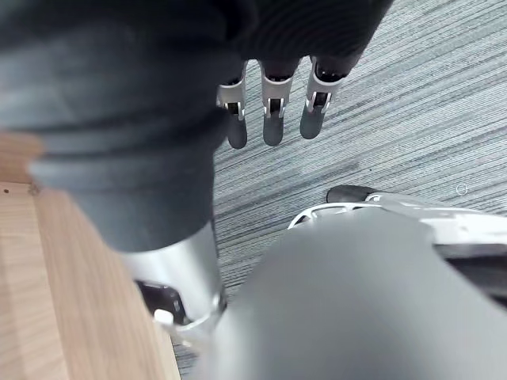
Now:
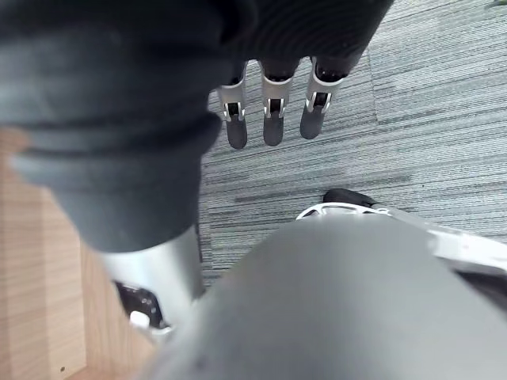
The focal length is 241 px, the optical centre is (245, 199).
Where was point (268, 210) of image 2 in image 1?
[238, 223]
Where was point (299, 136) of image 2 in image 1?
[252, 148]
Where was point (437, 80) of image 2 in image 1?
[359, 75]
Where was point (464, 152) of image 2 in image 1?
[398, 132]
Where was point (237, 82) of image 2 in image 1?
on the gripper
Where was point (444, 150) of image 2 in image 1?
[380, 133]
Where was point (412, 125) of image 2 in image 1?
[347, 118]
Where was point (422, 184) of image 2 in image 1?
[369, 168]
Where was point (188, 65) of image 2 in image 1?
on the gripper
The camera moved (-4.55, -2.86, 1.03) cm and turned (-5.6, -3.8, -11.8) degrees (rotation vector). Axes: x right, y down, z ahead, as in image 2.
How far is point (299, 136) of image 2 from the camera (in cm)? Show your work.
In image 1: (252, 148)
Lens distortion: small
With the camera's turn undone = (252, 148) rotated by (5.6, 3.8, 11.8) degrees = (281, 127)
Shift in x = 281 - 299 = -18 px
Pixels from centre = 281 - 245 = 36 px
Depth = (focal length · move right - pixels from centre · move ahead) / shift = (241 · (-4.55) - 36 · 1.03) / (-18) = (-1096.55 - 37.08) / (-18) = -1133.63 / (-18) = 63.0 cm
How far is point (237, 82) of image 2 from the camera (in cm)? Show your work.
In image 1: it moves with the camera, so can't triangulate
Depth by eye ≈ 12.8 cm
